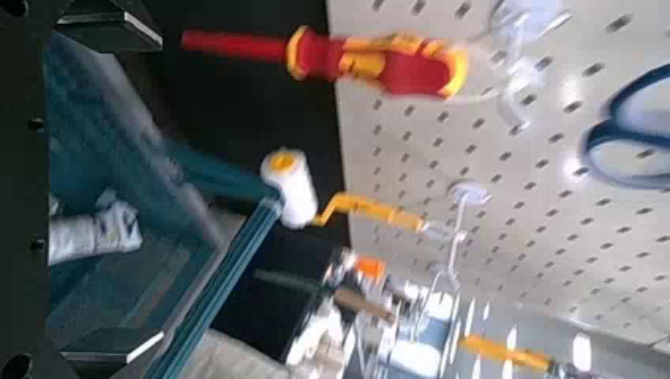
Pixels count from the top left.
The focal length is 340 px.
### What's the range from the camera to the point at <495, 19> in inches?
8.5 inches.

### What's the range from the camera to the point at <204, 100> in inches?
16.4 inches.

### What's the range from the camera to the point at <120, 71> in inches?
9.2 inches.

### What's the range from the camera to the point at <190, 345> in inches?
7.7 inches.

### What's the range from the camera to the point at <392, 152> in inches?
13.5 inches.

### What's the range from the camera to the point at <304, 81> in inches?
13.2 inches.

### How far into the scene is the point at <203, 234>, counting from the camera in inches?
15.2 inches.

